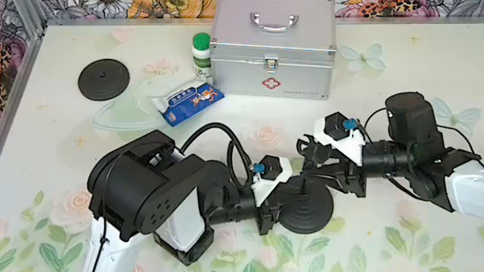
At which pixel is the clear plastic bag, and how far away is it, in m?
(135, 111), 1.073 m
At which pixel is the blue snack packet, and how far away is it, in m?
(192, 99), 1.053 m
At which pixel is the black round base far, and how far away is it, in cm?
(100, 80), 110.4 cm
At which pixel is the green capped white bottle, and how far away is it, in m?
(201, 48), 1.053 m
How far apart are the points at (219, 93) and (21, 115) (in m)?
0.427
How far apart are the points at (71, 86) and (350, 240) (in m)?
0.684
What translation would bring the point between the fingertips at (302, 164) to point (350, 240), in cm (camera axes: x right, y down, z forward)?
9.1, 14.7, 5.7
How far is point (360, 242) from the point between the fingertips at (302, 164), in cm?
19.2
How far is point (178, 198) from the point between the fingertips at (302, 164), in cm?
28.4
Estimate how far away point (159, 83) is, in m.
1.120
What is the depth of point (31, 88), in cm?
111.6
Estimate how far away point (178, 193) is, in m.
0.600
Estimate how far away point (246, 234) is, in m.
0.898
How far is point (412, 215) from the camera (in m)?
0.920
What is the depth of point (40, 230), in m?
0.905
